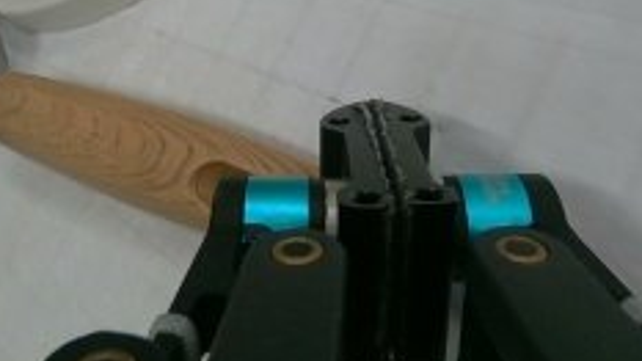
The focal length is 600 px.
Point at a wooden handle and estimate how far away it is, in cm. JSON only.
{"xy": [152, 155], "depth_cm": 13.0}
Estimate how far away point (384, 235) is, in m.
0.069
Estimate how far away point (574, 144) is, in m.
0.095
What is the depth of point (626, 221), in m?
0.087
